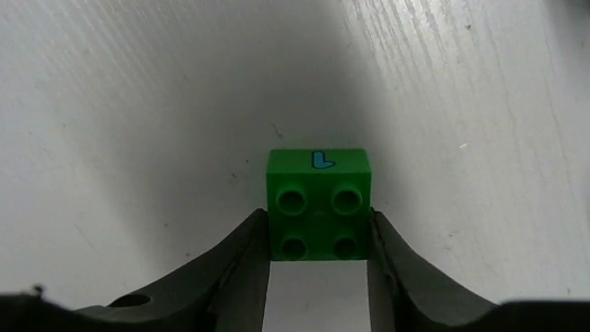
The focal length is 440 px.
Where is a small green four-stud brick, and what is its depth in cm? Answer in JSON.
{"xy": [317, 204], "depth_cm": 13.3}
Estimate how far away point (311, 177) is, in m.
0.130
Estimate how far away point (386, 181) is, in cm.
15.3
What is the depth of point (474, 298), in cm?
7.8
